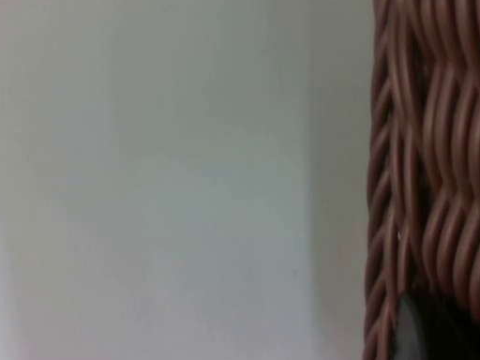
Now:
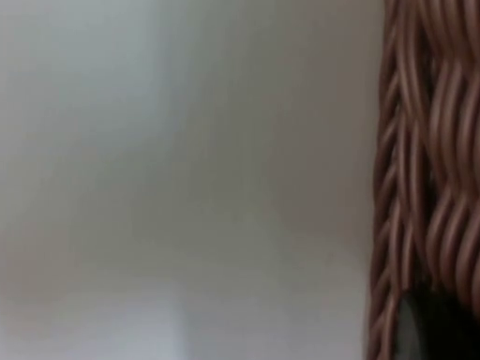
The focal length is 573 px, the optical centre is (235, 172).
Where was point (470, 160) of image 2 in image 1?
moved
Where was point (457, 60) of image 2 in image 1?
moved
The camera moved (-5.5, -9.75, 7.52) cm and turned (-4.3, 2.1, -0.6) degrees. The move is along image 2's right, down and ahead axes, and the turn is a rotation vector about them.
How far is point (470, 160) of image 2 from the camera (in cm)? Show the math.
In image 1: it moved, so can't triangulate
Depth ≈ 11.0 cm
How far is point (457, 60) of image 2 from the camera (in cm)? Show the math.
In image 1: it moved, so can't triangulate
Depth ≈ 11.1 cm
